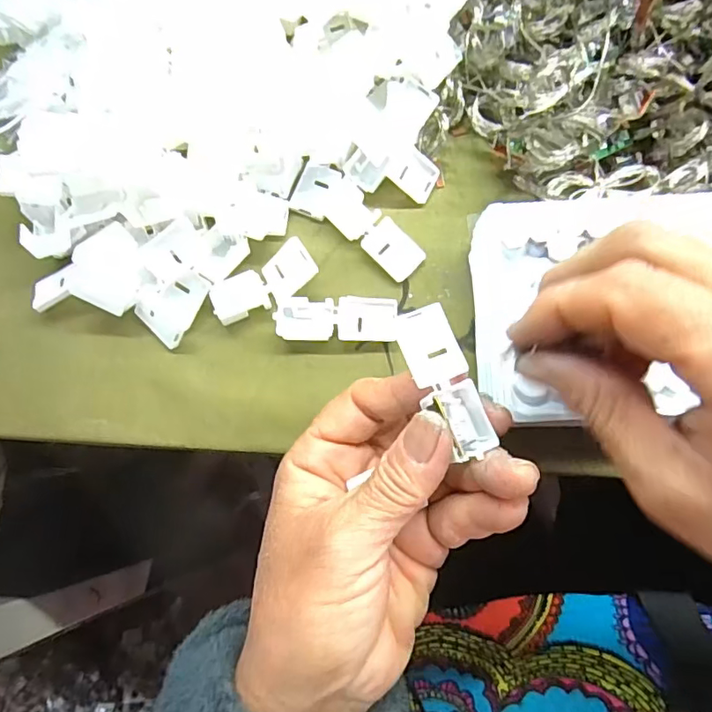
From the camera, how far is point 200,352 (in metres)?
0.258

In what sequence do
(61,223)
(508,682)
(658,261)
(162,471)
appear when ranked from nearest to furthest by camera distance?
(658,261) → (61,223) → (508,682) → (162,471)

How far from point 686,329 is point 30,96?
294mm

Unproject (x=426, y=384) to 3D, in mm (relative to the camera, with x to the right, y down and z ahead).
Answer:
(25, 10, 189)

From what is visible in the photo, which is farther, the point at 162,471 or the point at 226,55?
the point at 162,471

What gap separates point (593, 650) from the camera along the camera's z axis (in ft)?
0.991

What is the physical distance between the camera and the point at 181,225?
24.3 cm

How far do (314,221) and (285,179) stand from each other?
0.024m

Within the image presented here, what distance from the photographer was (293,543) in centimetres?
18.7

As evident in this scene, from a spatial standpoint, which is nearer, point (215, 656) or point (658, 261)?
point (658, 261)

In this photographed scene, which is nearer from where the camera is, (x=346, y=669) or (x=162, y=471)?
(x=346, y=669)

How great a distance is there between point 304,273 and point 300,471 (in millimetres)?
93

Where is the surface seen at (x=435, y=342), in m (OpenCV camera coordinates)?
(0.029, -0.005, 0.193)

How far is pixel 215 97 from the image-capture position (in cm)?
26.4

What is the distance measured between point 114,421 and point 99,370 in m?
0.027

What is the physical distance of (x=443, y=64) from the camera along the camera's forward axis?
0.861 feet

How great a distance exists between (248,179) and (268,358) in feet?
0.287

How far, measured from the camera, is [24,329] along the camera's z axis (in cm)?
26.5

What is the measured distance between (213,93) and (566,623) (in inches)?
13.86

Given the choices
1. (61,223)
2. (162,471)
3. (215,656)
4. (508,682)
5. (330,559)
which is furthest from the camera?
(162,471)

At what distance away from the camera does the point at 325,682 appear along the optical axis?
179 mm

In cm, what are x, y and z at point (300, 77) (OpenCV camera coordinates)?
(-2.8, -14.0, 27.0)

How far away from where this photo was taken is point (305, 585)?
17.8 centimetres
